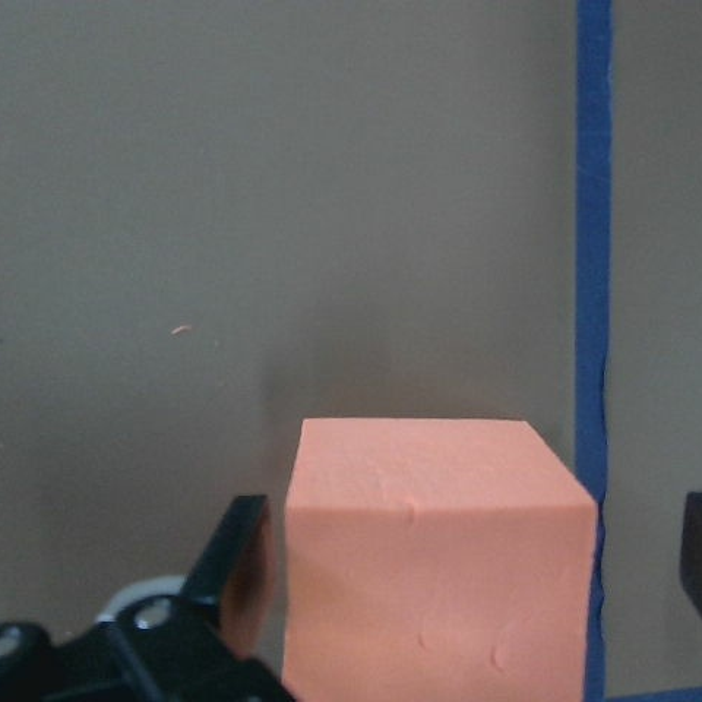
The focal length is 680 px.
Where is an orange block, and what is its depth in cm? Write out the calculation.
Position in the image: (440, 534)
Endpoints: (286, 559), (591, 562)
Apparent size = √((591 − 286)² + (562 − 559)²) = 305 px
True size ≈ 5.9 cm
Depth = focal length × true size ÷ apparent size = 680 × 5.9 ÷ 305 = 13.2 cm
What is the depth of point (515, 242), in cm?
18.5
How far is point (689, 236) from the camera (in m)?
0.190
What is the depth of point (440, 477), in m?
0.147
